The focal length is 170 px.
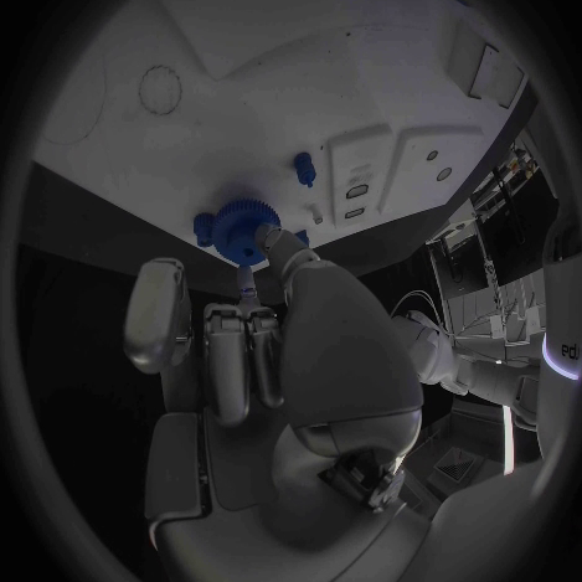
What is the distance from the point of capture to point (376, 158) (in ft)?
0.367

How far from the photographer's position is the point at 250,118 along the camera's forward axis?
0.076 metres

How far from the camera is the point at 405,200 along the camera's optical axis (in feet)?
0.596

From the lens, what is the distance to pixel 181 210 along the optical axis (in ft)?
0.396

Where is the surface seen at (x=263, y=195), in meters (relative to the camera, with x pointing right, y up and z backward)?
(-0.024, 0.069, -0.140)

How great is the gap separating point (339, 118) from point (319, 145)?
2.3cm

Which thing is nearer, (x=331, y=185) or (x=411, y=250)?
(x=331, y=185)

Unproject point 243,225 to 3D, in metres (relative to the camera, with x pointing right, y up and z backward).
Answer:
(-0.039, 0.044, -0.132)

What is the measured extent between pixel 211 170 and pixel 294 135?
0.203ft

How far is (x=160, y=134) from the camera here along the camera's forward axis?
6.1cm

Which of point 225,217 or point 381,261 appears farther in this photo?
point 381,261

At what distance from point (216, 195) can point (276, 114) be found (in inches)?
2.84

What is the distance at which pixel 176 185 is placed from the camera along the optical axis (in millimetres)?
98

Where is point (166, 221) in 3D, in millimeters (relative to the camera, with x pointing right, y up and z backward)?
(-115, 52, -124)

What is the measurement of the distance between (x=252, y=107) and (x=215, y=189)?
6.3 cm

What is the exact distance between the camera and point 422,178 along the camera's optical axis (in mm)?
137

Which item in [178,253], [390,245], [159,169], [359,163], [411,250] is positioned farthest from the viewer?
[411,250]

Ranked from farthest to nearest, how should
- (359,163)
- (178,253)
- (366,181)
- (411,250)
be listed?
(411,250) > (178,253) > (366,181) > (359,163)

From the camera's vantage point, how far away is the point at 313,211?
17.0 cm

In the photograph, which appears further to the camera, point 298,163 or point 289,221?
point 289,221

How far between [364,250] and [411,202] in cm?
16.8

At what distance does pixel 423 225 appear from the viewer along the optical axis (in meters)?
0.293
